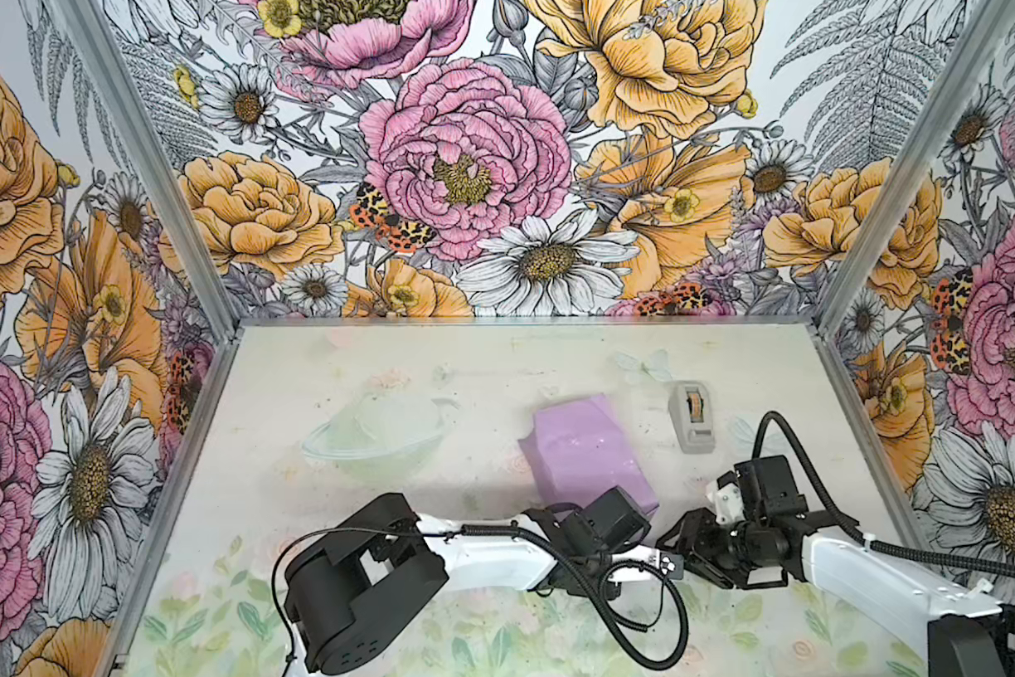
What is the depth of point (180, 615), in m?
0.874
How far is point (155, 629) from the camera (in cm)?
86.2
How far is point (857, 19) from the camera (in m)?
0.876
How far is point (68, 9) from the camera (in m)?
0.818
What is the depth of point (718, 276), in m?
1.219
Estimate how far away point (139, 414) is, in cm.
98.7
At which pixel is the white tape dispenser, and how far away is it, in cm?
(687, 405), 106.1 cm
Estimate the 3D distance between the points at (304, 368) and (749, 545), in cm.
82.0
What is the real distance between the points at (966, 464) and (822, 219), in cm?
46.7
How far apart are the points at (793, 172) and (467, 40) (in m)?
0.574
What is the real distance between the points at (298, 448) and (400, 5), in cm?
68.5
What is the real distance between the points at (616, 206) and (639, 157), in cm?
9.6
